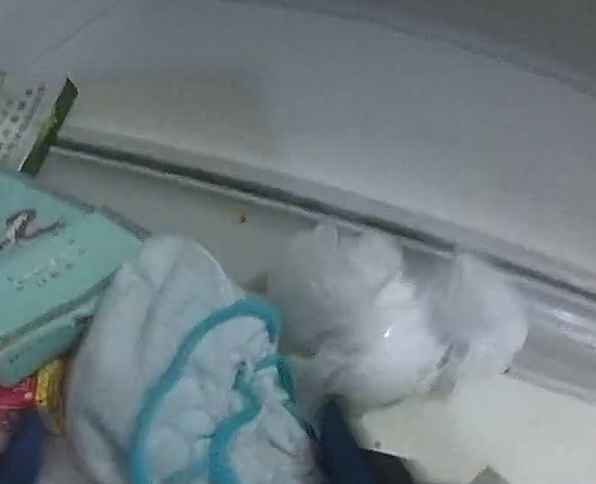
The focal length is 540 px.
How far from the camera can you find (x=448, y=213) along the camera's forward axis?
0.180 m

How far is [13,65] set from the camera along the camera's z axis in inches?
8.70

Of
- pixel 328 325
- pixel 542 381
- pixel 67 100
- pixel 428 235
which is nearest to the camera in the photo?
pixel 328 325

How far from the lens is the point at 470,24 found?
269 mm

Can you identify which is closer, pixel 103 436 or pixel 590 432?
pixel 103 436

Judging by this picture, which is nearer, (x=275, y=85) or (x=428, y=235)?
(x=428, y=235)

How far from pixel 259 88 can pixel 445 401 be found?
0.498 feet

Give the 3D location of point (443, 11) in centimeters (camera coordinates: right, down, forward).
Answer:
(8.4, -12.4, 27.0)

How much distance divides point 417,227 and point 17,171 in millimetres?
133

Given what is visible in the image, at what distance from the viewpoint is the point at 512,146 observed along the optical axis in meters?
0.214

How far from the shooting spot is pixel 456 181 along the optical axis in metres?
0.193

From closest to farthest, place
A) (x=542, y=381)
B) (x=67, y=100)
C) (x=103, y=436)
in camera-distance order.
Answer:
1. (x=103, y=436)
2. (x=542, y=381)
3. (x=67, y=100)

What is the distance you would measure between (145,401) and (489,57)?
0.260 meters

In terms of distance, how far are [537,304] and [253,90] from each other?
0.142 meters

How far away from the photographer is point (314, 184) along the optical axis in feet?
0.602

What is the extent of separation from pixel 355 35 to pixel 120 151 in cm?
14.8

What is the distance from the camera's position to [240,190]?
0.184 m

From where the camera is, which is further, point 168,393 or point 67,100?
point 67,100

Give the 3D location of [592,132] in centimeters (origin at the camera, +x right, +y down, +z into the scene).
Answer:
(14.7, -5.5, 23.4)

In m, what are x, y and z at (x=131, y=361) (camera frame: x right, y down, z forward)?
(-0.031, 0.023, 0.097)

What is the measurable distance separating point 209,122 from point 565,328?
147mm

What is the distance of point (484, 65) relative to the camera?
0.867 feet

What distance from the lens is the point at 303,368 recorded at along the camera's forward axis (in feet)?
0.374
